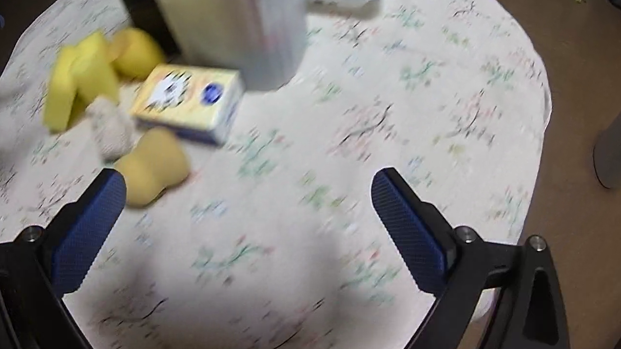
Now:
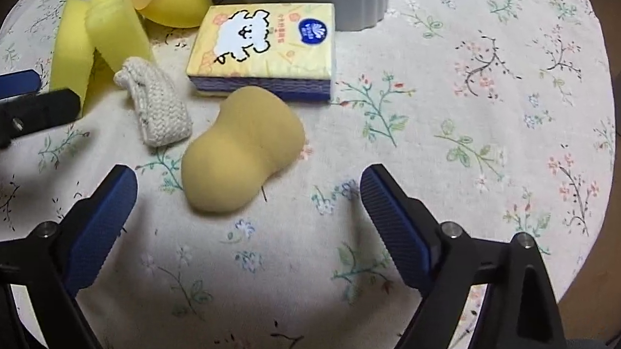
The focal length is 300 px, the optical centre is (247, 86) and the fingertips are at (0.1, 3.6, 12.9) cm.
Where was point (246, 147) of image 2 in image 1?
[147, 170]
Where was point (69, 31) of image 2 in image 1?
[59, 73]
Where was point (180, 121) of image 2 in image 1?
[120, 145]
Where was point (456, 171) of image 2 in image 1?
[306, 212]
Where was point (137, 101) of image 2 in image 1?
[98, 128]
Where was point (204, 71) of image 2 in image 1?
[139, 114]
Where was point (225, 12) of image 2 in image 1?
[164, 71]
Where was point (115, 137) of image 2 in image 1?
[85, 148]
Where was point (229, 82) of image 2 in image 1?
[154, 123]
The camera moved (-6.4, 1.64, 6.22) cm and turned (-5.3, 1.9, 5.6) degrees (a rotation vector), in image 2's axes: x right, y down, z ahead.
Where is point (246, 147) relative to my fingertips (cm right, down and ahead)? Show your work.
Match in image 1: (147, 170)
Lens distortion: too large to triangulate
Depth ≈ 11.1 cm
Right of the camera = (x - centre x) · depth / focal length = (246 - 247) · 11.1 / 300 = 0.0 cm
Down from the camera = (y - centre y) · depth / focal length = (147 - 86) · 11.1 / 300 = 2.3 cm
Offset = (right, down, depth) - fingertips = (0.0, 2.3, 11.1) - (0.1, 3.6, 12.9) = (-0.1, -1.3, -1.8) cm
Is that point where the fingertips would close? maybe
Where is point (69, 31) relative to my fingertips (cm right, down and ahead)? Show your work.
Match in image 1: (59, 73)
Lens distortion: too large to triangulate
Depth ≈ 15.4 cm
Right of the camera ≈ -10.6 cm
Down from the camera ≈ -3.2 cm
Offset = (right, down, depth) - fingertips = (-10.6, -3.2, 15.4) - (0.1, 3.6, 12.9) = (-10.7, -6.8, 2.5) cm
Is that point where the fingertips would close? no
